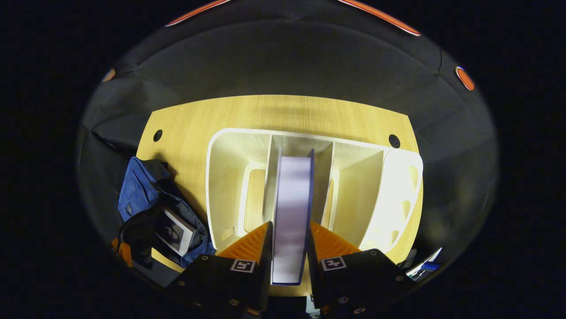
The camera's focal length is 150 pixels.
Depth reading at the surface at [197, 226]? Around 11.6 inches.
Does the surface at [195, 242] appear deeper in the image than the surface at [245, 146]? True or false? true
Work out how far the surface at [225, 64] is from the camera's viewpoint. Close to 8.6 inches.
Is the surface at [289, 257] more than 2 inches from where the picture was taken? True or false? true
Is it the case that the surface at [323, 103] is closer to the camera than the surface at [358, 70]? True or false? false
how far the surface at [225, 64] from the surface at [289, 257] ~15.4 inches
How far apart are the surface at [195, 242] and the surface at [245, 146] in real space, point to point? roughly 13.1 inches
